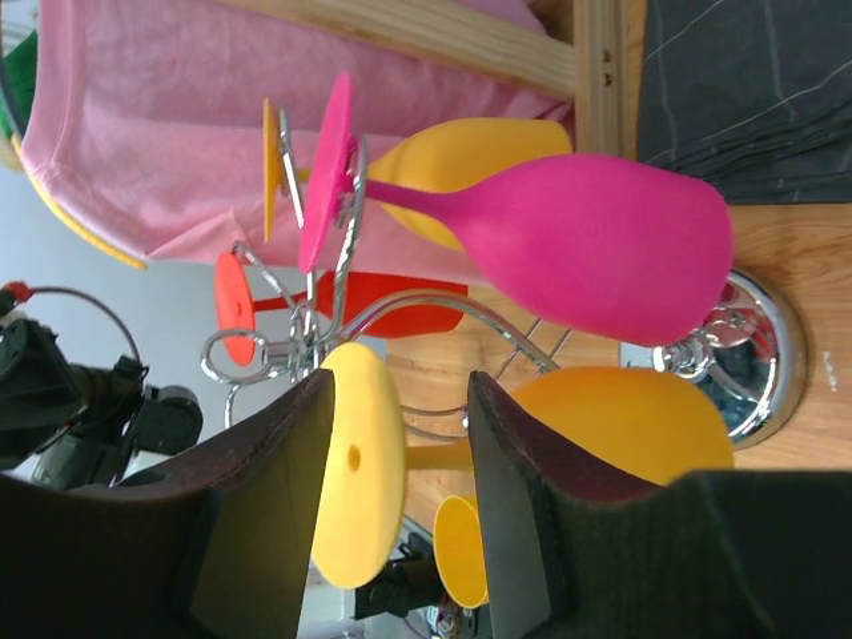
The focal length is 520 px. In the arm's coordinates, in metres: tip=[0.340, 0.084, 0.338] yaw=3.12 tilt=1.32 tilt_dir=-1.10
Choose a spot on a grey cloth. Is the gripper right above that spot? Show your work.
Grey cloth: at (747, 92)
Where the gripper would land: (399, 383)
Offset right in the image ≈ -0.051 m (measured in the arm's xy plane; from this camera angle, the point appears right of the landing spot)
Offset up in the image ≈ 0.209 m
Image right, in the arm's axes = (cos(yaw), sin(yaw)) = (cos(3.12), sin(3.12)) = (-1.000, 0.022)
Image up, in the arm's axes = (-sin(yaw), cos(yaw)) = (-0.022, -1.000)
Move = offset right · image right + offset up · image up = -0.051 · (-1.000, 0.022) + 0.209 · (-0.022, -1.000) = (0.046, -0.210) m
Target = tip + move = (0.340, 0.084) + (0.046, -0.210) = (0.386, -0.126) m
Length of the move = √(0.046² + (-0.210)²) = 0.215 m
Lined up (within 0.02 m)? 0.215 ≥ 0.02, so no
